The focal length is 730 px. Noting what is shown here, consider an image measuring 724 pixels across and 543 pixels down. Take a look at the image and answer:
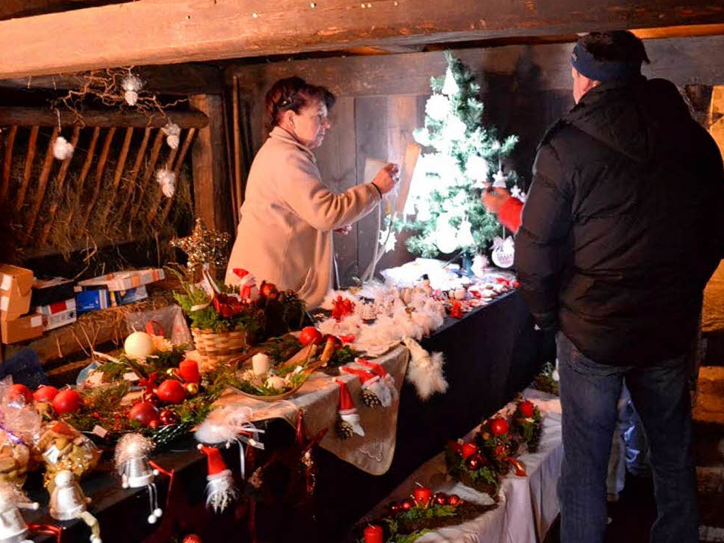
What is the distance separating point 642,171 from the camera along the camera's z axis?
190cm

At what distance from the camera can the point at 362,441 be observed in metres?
2.28

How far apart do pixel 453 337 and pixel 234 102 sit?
2.75 metres

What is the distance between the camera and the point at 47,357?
4028 mm

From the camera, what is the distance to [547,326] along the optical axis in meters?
2.19

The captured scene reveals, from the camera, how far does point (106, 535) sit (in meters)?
1.53

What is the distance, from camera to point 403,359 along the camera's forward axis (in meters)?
2.50

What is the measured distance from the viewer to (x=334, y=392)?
2140mm

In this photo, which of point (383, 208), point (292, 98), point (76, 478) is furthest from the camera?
point (383, 208)

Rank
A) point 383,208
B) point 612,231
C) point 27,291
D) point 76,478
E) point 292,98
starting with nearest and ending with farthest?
point 76,478 → point 612,231 → point 292,98 → point 27,291 → point 383,208

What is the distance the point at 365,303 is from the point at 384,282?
35.4 inches

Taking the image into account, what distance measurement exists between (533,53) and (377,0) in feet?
7.07

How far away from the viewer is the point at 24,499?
4.83 ft

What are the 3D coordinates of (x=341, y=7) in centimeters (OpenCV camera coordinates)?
(-6, -75, 206)

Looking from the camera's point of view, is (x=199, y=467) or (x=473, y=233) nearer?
(x=199, y=467)

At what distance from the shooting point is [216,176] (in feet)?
16.2

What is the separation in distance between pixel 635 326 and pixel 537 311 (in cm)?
27

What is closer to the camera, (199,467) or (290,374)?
(199,467)

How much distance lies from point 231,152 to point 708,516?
3.56 meters

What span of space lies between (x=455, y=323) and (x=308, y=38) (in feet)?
4.11

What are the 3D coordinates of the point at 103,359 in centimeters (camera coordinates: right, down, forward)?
(-81, 28, 228)

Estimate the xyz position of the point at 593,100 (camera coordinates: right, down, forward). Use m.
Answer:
(0.62, -0.46, 1.95)

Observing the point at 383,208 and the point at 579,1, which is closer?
the point at 579,1
